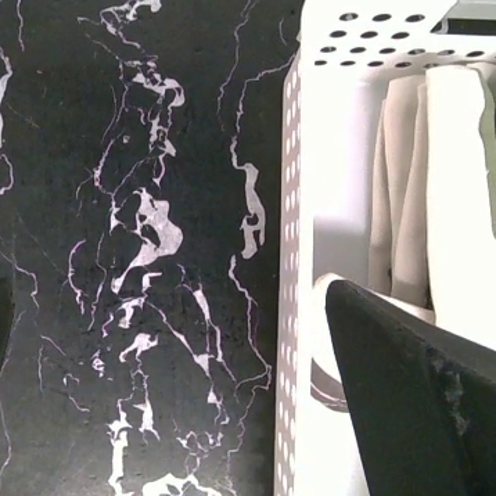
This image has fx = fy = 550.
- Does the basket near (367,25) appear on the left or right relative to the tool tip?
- Right, judging by the image.
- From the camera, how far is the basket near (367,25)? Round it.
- Roughly 24 centimetres.
